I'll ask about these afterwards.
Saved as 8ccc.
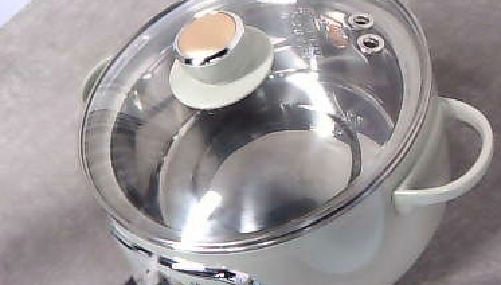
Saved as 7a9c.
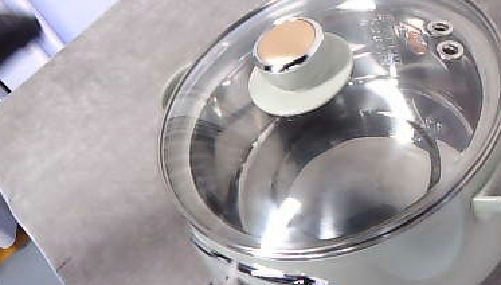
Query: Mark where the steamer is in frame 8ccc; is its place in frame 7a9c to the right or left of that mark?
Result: right
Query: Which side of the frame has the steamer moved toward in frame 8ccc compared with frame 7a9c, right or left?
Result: left
